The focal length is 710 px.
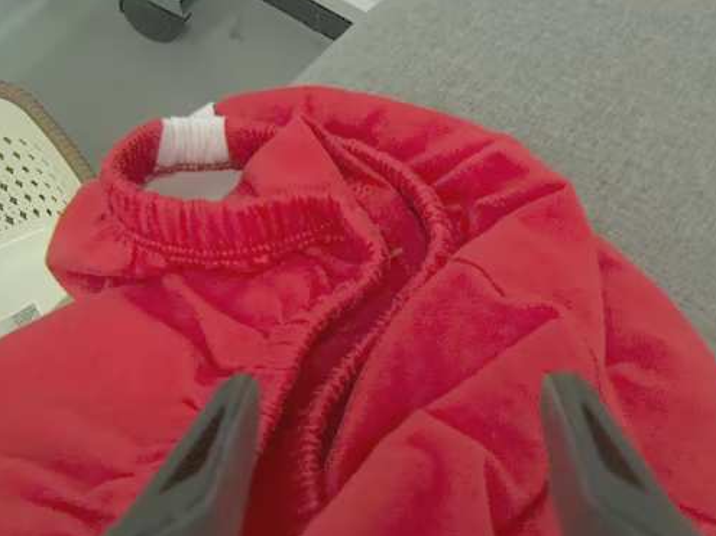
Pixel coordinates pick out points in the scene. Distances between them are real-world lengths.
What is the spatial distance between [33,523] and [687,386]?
13.6cm

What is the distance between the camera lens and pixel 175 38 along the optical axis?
80.0 centimetres

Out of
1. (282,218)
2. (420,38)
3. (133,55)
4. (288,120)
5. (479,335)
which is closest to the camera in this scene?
(479,335)

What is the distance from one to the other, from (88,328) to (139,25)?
718 millimetres

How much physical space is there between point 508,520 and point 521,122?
15.5 cm

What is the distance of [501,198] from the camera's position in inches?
6.87

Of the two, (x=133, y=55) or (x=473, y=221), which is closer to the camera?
(x=473, y=221)

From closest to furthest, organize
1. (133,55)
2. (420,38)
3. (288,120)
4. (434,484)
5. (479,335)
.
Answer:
(434,484) → (479,335) → (288,120) → (420,38) → (133,55)

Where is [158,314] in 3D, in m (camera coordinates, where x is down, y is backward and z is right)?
(0.010, -0.155, -0.044)

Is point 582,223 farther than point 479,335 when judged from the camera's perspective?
Yes

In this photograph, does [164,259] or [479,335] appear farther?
[164,259]

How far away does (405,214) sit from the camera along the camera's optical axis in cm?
17.3

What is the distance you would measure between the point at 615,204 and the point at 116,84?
0.663m

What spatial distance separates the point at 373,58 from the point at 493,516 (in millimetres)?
194

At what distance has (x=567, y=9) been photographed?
0.274m

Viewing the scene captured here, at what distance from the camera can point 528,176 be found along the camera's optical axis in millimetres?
180

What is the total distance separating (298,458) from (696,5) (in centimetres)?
24.2

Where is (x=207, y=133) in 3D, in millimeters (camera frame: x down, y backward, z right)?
(-35, -193, -39)

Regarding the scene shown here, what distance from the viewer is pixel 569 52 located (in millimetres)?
257

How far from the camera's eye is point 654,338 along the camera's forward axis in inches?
6.22

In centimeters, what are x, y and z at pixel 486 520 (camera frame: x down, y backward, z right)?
(4.2, -11.0, 2.1)

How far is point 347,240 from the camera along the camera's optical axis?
161mm

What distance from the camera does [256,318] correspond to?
0.503 feet
